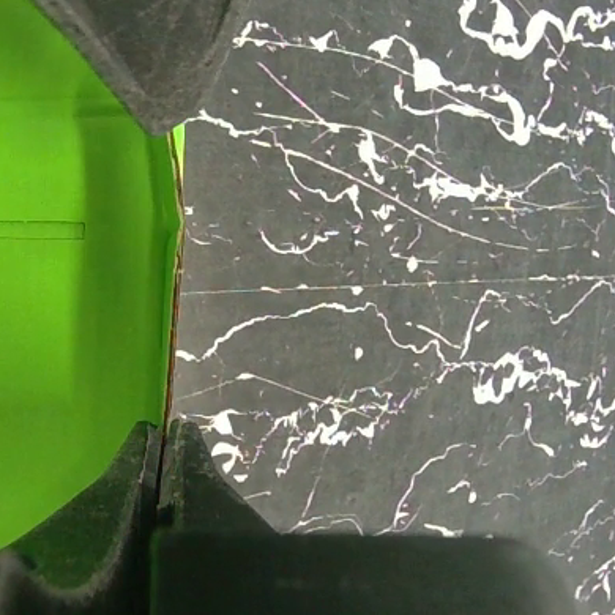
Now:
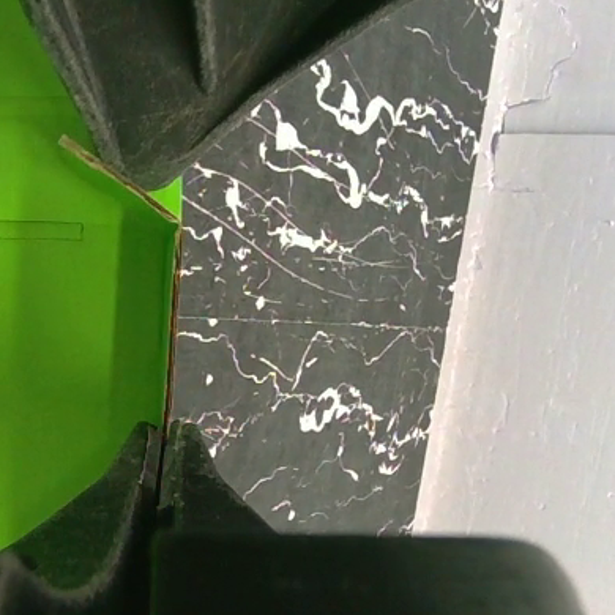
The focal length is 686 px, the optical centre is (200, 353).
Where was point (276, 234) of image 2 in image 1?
[425, 185]
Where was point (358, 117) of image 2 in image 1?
[517, 39]
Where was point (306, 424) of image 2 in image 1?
[482, 396]
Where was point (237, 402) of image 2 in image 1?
[394, 376]
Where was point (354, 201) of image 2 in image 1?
[519, 137]
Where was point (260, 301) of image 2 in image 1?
[412, 263]
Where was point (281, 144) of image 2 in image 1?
[421, 84]
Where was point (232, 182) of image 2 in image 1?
[365, 133]
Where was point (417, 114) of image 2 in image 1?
[595, 24]
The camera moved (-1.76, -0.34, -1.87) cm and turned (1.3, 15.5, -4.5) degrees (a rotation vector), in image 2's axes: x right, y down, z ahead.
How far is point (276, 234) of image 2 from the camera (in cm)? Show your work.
Match in image 1: (425, 185)
Lens distortion: small
Without the rotation = (425, 185) rotated by (-1.3, -15.5, 4.5) degrees = (242, 220)
Disparity in x = 242 - 276 = -34 px
Pixels from centre = 242 - 200 = 42 px
Depth = (focal length * move right - pixels from centre * move ahead) / disparity = (686 * (-1.76) - 42 * (-1.87)) / (-34) = (-1207.36 - (-78.54)) / (-34) = -1128.82 / (-34) = 33.2 cm
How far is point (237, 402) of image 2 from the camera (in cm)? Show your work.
Match in image 1: (394, 376)
Lens distortion: small
Without the rotation = (394, 376) rotated by (-1.3, -15.5, 4.5) degrees = (201, 398)
Disparity in x = 201 - 237 = -36 px
Pixels from centre = 201 - 200 = 1 px
Depth = (focal length * move right - pixels from centre * move ahead) / disparity = (686 * (-1.76) - 1 * (-1.87)) / (-36) = (-1207.36 - (-1.87)) / (-36) = -1205.49 / (-36) = 33.5 cm
